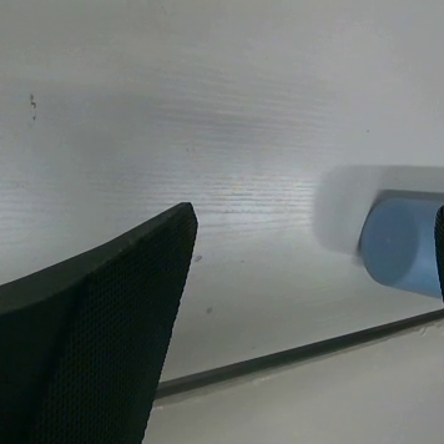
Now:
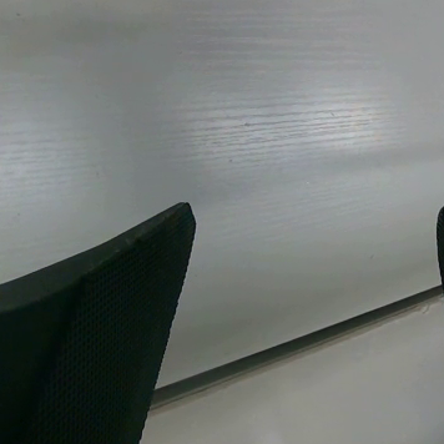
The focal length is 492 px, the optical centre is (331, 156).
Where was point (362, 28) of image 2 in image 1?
[395, 62]
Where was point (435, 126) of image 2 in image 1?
[441, 156]
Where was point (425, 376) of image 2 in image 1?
[415, 405]
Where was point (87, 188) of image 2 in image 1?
[176, 161]
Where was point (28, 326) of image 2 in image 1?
on the gripper
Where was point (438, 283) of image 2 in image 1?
[431, 309]
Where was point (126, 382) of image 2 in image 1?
on the gripper
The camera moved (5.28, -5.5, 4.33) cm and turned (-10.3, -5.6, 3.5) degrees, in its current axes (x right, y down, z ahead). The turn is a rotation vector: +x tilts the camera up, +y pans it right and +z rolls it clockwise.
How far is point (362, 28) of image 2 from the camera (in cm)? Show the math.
Match in image 1: (395, 62)
Lens distortion: small
With the camera's turn undone = (395, 62) rotated by (10.3, 5.6, -3.5) degrees = (441, -42)
Shift in x = 441 - 362 = 79 px
Pixels from centre = 441 - 331 = 110 px
Depth = (focal length * move right - pixels from centre * move ahead) / shift = (492 * 5.28 - 110 * 4.33) / 79 = (2597.76 - 476.3) / 79 = 2121.46 / 79 = 26.9 cm
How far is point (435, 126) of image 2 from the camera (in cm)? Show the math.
Match in image 1: (441, 156)
Lens distortion: small
With the camera's turn undone = (441, 156) rotated by (10.3, 5.6, -3.5) degrees = (492, 57)
Shift in y = 57 - 126 = -69 px
Pixels from centre = 57 - 156 = -99 px
Depth = (focal length * move down - pixels from centre * move ahead) / shift = (492 * (-5.5) - (-99) * 4.33) / (-69) = (-2706 - (-428.67)) / (-69) = -2277.33 / (-69) = 33.0 cm
